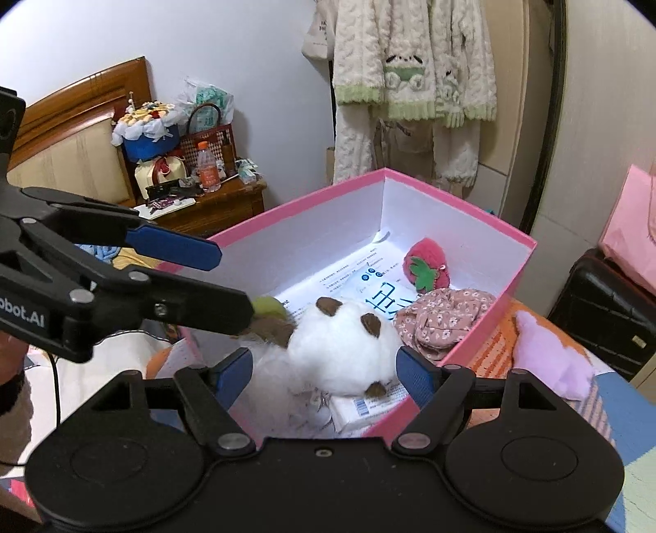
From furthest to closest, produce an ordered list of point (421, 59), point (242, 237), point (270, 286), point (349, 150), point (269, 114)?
1. point (269, 114)
2. point (349, 150)
3. point (421, 59)
4. point (270, 286)
5. point (242, 237)

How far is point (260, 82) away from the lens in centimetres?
105.5

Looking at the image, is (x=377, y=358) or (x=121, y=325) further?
(x=377, y=358)

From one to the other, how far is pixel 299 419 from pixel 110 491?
0.662 ft

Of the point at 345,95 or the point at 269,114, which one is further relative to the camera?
the point at 269,114

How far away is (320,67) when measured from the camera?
1112mm

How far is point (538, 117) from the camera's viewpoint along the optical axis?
76.2 cm

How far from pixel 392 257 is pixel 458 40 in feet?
2.656

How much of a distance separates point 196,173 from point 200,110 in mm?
246

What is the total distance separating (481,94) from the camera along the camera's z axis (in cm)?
70.6

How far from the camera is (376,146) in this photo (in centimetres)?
130.4

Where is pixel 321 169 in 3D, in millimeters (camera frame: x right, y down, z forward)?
(-5, -577, 1450)

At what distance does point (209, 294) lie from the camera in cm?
10.7

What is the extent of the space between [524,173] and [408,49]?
0.651m

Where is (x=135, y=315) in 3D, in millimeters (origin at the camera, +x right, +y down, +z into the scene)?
(-60, 10, 85)

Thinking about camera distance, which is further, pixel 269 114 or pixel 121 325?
pixel 269 114

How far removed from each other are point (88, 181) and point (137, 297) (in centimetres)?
110.9

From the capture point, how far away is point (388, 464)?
1.98 inches

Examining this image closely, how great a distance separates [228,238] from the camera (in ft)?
0.851

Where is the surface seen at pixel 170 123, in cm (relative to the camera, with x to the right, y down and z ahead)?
(-50.2, -53.6, 82.0)

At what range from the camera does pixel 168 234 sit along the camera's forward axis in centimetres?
15.2

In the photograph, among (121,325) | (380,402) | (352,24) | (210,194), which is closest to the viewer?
(121,325)

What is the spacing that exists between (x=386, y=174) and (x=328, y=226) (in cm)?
10.0
